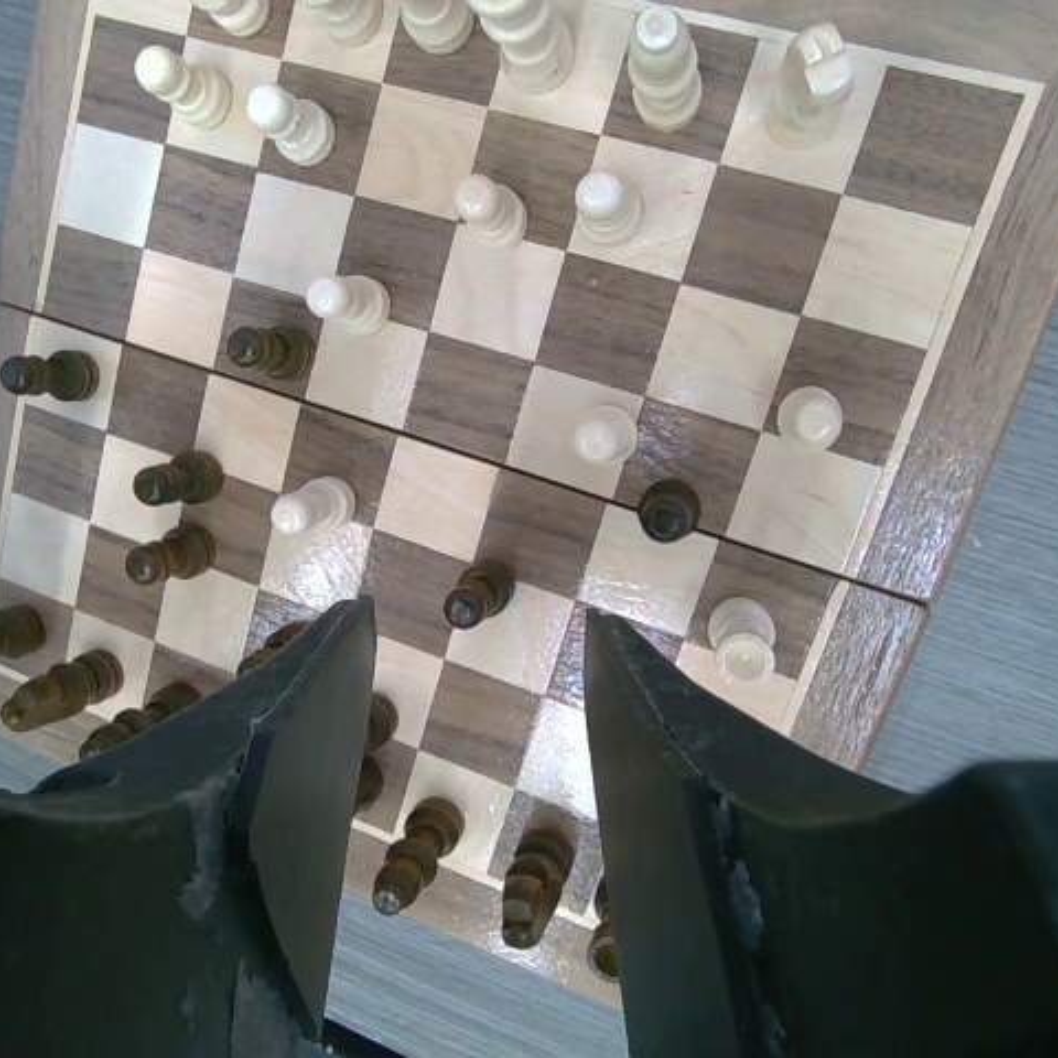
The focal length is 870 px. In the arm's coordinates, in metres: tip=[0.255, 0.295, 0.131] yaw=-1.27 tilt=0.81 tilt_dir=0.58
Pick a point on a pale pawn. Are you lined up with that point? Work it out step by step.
Pale pawn: at (201, 93)
Spot straight below the gripper: (571, 561)
Gap right in the picture ≈ -0.098 m
Gap up in the picture ≈ 0.126 m
Picture right, in the arm's axes = (cos(yaw), sin(yaw)) = (cos(-1.27), sin(-1.27)) = (0.296, -0.955)
Picture up, in the arm's axes = (-sin(yaw), cos(yaw)) = (0.955, 0.296)
Move = gap right · picture right + gap up · picture up = -0.098 · (0.296, -0.955) + 0.126 · (0.955, 0.296) = (0.091, 0.131) m
Goal = tip + move = (0.255, 0.295) + (0.091, 0.131) = (0.346, 0.426) m
Distance to move = √(0.091² + 0.131²) = 0.160 m
Lined up (within 0.02 m)? 0.160 ≥ 0.02, so no
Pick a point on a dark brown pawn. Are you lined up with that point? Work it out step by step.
Dark brown pawn: at (73, 684)
Spot straight below the gripper: (571, 561)
Gap right in the picture ≈ -0.146 m
Gap up in the picture ≈ -0.041 m
Picture right, in the arm's axes = (cos(yaw), sin(yaw)) = (cos(-1.27), sin(-1.27)) = (0.296, -0.955)
Picture up, in the arm's axes = (-sin(yaw), cos(yaw)) = (0.955, 0.296)
Move = gap right · picture right + gap up · picture up = -0.146 · (0.296, -0.955) + (-0.041) · (0.955, 0.296) = (-0.082, 0.127) m
Goal = tip + move = (0.255, 0.295) + (-0.082, 0.127) = (0.173, 0.422) m
Distance to move = √((-0.082)² + 0.127²) = 0.151 m
Lined up (within 0.02 m)? 0.151 ≥ 0.02, so no
